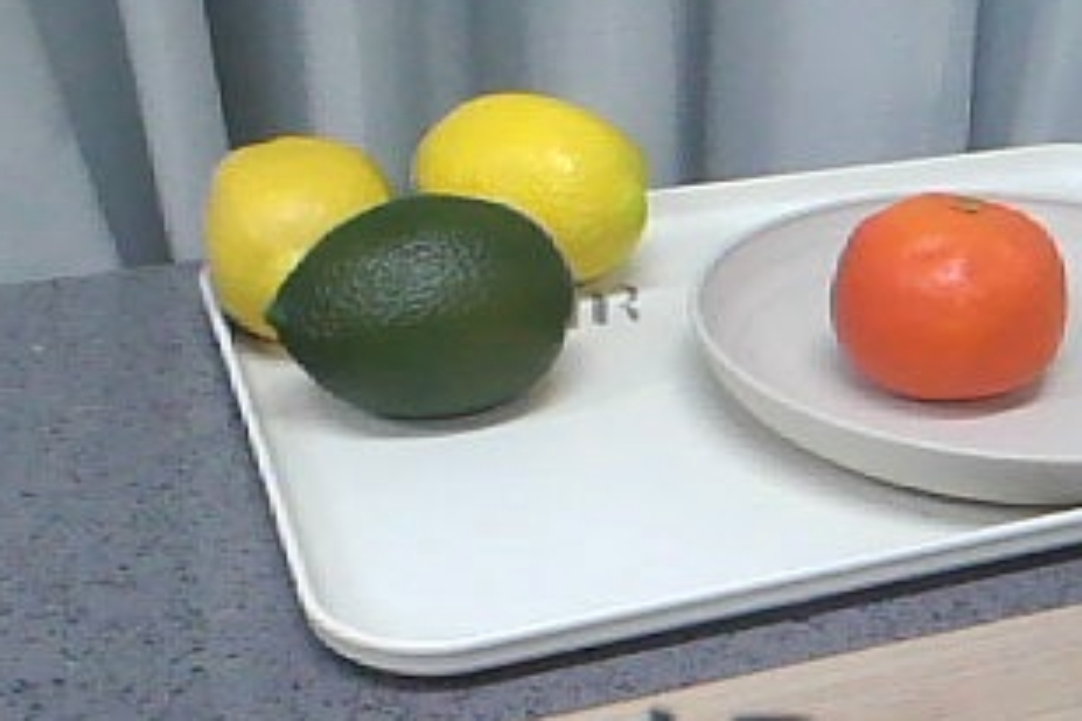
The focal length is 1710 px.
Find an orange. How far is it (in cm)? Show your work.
Position in the image: (950, 292)
Opposite edges: (831, 295), (1066, 295)
Size in the image = 1066 − 831 = 235 px
Real size ≈ 6.8 cm
Depth = focal length × real size / size in the image = 1710 × 6.8 / 235 = 49.5 cm
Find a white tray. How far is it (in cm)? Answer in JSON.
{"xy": [614, 509], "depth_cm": 46.7}
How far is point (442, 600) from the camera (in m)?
0.426
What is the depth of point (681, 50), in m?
0.696
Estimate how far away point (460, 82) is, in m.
0.683
